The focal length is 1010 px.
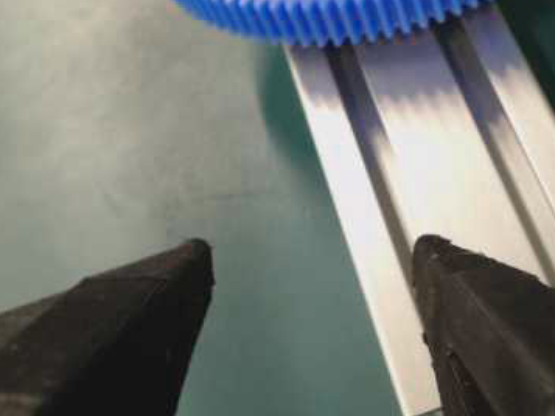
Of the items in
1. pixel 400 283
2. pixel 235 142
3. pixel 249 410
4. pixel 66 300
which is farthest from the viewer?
pixel 235 142

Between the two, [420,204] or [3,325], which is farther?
[420,204]

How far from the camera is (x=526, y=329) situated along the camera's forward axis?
0.332ft

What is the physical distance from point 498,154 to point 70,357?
189 mm

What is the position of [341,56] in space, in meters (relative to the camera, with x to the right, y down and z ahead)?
(0.019, -0.045, 0.298)

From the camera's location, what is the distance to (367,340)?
263 millimetres

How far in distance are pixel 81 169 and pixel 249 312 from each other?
88 mm

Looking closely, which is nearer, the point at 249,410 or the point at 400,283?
the point at 400,283

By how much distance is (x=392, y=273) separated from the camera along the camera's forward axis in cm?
24.4

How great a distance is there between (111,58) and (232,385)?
0.143 metres

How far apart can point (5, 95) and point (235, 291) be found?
13.4 cm

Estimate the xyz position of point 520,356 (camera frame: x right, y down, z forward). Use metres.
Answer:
(0.023, 0.014, 0.094)

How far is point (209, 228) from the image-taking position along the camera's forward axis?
30.1 centimetres

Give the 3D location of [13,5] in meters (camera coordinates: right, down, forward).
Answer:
(-0.102, -0.078, 0.396)

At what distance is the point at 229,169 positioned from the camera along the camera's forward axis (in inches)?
12.28

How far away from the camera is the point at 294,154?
0.307 m

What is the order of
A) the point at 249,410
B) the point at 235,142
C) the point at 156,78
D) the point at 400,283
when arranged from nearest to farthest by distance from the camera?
the point at 400,283
the point at 249,410
the point at 235,142
the point at 156,78

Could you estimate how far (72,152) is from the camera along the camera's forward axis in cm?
33.8

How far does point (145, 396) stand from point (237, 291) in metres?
0.155

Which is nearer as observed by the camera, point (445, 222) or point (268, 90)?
point (445, 222)

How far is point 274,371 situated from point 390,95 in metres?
0.081

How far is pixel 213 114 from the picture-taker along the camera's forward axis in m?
0.328

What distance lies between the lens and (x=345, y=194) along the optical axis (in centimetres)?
26.0
